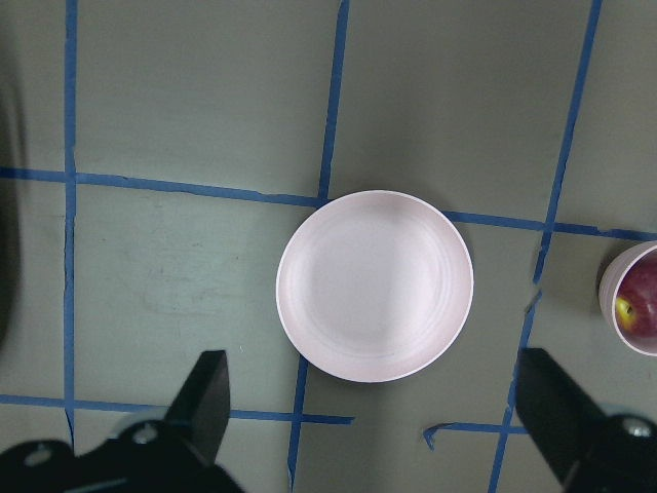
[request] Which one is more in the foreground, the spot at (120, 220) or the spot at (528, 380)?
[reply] The spot at (528, 380).
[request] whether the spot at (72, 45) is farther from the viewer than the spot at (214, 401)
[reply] Yes.
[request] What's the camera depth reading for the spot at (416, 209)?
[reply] 46.6 cm.
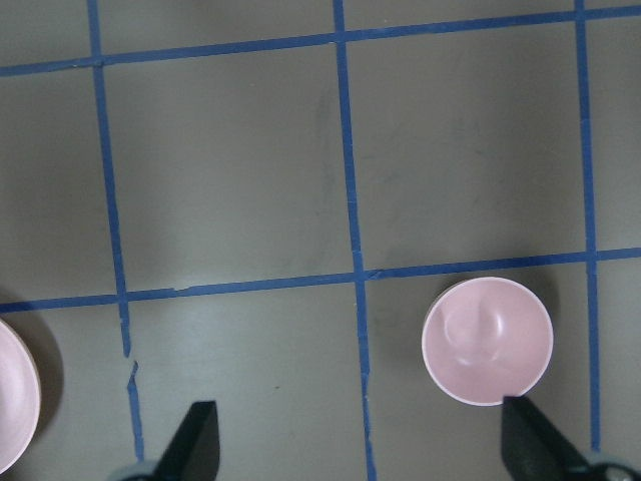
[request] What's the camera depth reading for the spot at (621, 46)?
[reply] 45.3 cm.
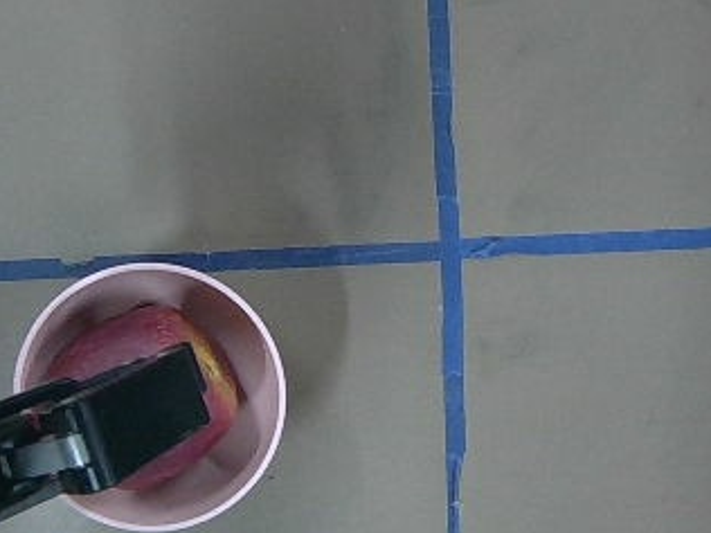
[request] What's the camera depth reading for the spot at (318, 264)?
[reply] 50.9 cm.
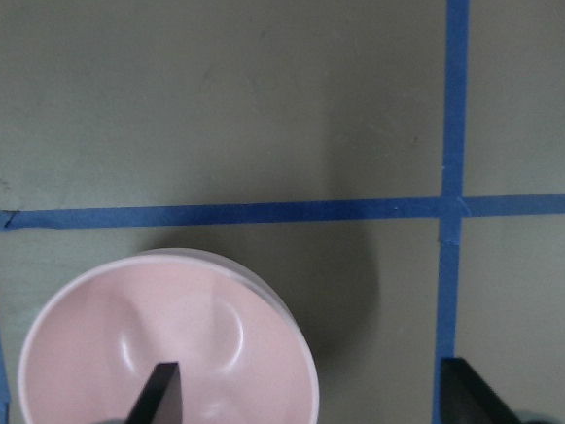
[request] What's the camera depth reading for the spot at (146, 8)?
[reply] 20.3 cm.
